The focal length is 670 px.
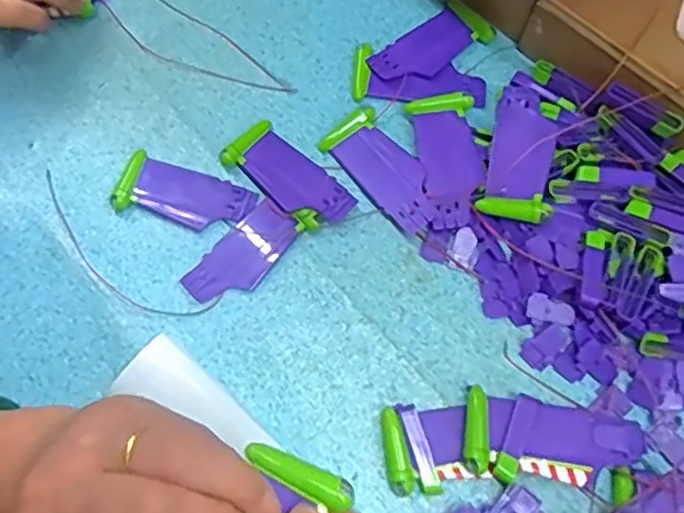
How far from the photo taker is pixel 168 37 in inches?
18.34

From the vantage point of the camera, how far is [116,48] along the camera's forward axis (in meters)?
0.459

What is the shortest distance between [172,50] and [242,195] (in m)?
0.129

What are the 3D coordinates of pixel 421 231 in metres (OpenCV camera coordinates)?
(0.047, -0.018, 0.419)

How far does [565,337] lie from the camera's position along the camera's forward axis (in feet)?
1.318

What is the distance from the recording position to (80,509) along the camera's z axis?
22.3 centimetres

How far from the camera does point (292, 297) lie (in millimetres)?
411

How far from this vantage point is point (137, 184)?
16.69 inches

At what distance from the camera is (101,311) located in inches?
16.01

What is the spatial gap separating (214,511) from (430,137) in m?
0.276

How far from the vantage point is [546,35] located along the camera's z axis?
1.423 feet

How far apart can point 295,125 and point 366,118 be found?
49mm

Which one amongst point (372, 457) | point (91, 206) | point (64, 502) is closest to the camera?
point (64, 502)

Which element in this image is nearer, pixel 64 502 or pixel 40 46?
pixel 64 502

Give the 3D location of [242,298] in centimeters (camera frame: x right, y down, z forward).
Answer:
(-6.2, 2.4, 41.1)

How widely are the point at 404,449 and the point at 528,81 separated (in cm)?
25.0

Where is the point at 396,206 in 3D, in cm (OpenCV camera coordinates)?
(3.2, -3.3, 41.6)

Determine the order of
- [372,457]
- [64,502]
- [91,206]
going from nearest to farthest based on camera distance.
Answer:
[64,502], [372,457], [91,206]

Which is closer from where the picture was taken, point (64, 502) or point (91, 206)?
point (64, 502)

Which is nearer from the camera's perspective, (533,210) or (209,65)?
(533,210)

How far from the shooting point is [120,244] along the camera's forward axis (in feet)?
1.375

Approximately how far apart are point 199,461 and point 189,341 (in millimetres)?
171

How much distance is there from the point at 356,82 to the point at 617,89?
163 mm
